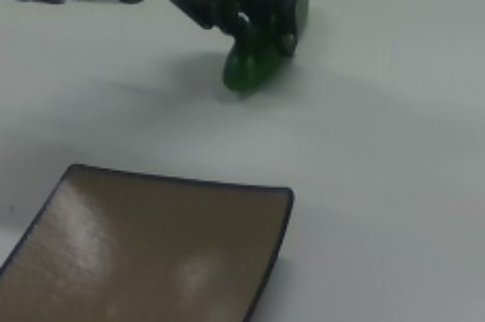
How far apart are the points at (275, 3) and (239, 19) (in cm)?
6.0
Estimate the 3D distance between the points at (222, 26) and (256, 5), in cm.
6.5
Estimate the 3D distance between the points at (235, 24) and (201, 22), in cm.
3.3
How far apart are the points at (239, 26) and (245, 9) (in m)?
0.08
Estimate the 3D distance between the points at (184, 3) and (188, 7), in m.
0.007
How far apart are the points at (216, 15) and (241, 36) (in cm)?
5.5
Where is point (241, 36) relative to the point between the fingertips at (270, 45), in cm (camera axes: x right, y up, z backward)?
-2.9, 0.9, 0.7
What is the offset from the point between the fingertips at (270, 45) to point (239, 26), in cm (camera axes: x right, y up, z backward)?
-3.1, 1.9, 1.1
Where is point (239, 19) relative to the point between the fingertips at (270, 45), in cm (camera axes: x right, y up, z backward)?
-3.1, 2.5, 1.0
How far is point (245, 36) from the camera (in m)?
1.26
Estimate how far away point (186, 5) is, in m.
1.22
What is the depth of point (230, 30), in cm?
124.2
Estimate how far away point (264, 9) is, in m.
1.20
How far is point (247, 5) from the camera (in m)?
1.17
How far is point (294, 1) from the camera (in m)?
1.15
